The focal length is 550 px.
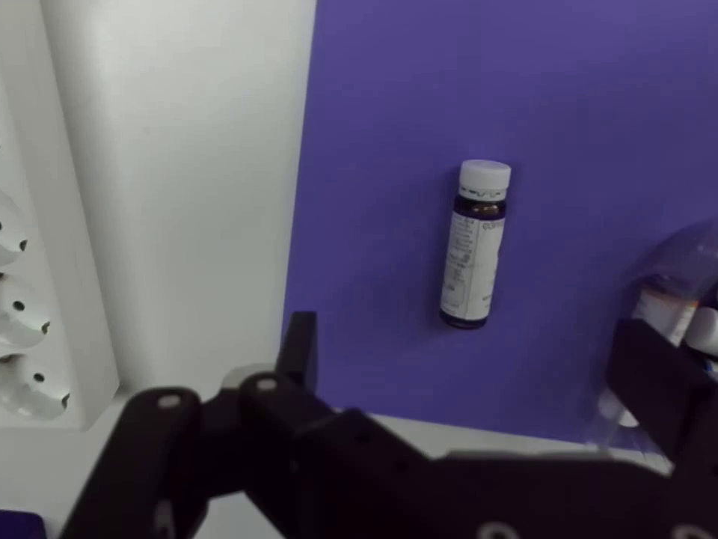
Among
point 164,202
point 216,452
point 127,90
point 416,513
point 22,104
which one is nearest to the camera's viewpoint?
point 416,513

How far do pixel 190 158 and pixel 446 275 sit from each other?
0.14m

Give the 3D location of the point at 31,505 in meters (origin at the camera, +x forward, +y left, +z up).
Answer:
(0.357, 0.212, -0.153)

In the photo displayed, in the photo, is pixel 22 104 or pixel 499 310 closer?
pixel 22 104

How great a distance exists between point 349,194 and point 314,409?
172mm

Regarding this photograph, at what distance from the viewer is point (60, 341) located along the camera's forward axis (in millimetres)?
266

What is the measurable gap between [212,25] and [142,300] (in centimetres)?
14.4

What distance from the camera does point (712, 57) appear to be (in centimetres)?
23.6

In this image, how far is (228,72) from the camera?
246 mm

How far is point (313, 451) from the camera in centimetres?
9.1

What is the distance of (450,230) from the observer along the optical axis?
10.66 inches

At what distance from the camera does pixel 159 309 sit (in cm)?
29.6

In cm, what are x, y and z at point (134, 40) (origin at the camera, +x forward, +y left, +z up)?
(24.2, 9.9, 10.0)

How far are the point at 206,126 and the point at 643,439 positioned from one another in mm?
291

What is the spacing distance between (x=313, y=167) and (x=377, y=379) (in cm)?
12.5

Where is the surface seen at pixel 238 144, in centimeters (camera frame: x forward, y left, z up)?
(25.9, 5.6, 5.9)

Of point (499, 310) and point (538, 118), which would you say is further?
point (499, 310)

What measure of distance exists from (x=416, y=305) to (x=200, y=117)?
141mm

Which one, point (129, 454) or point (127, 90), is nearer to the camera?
point (129, 454)

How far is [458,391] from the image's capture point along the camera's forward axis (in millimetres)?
310

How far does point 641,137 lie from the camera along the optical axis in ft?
0.82

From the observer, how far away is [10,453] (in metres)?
0.34

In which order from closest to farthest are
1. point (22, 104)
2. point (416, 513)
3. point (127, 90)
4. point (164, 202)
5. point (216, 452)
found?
1. point (416, 513)
2. point (216, 452)
3. point (22, 104)
4. point (127, 90)
5. point (164, 202)
